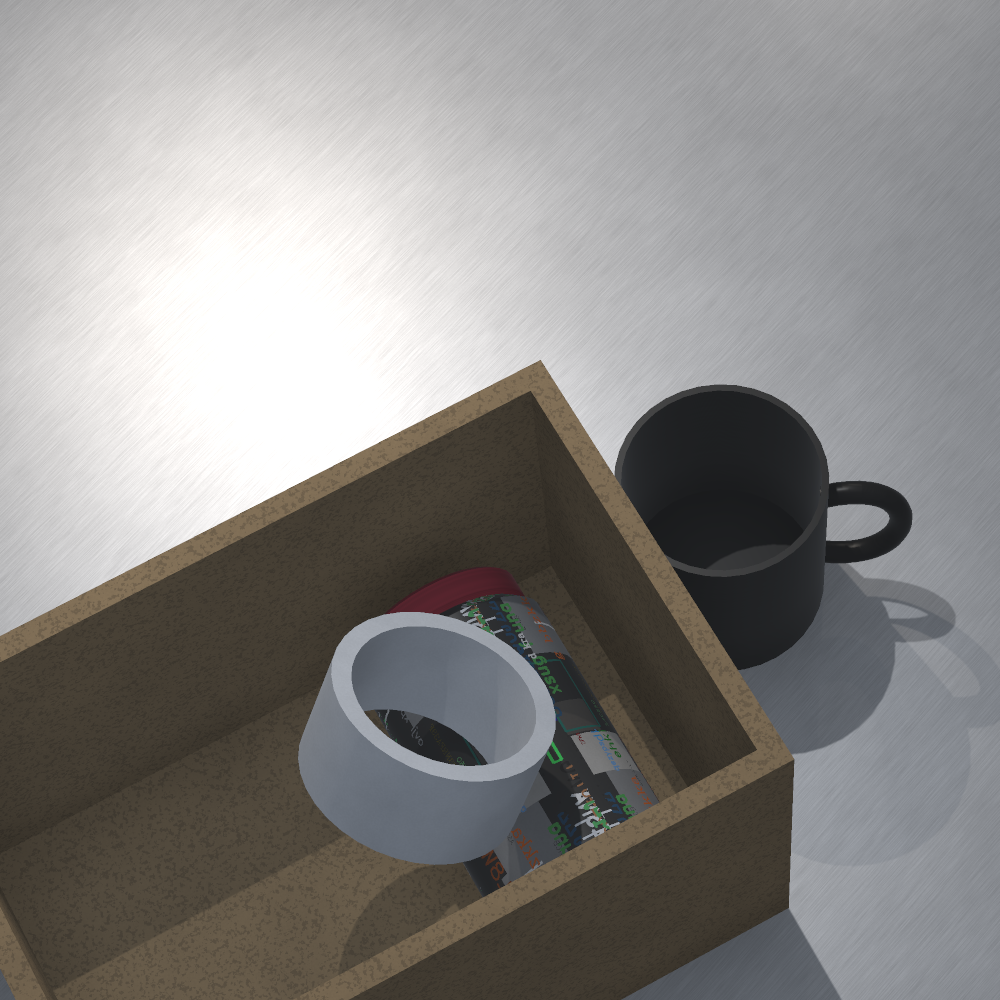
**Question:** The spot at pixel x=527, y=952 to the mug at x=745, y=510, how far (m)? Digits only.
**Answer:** 0.28

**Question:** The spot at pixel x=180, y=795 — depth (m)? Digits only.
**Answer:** 1.48

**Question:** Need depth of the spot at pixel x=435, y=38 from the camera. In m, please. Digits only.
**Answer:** 1.65

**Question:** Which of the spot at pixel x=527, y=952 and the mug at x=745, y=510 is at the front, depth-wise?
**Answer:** spot at pixel x=527, y=952

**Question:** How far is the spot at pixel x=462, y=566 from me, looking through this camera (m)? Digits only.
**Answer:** 1.48

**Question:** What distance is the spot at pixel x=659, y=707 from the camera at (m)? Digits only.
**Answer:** 1.44

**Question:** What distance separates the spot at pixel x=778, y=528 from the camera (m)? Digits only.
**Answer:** 1.52

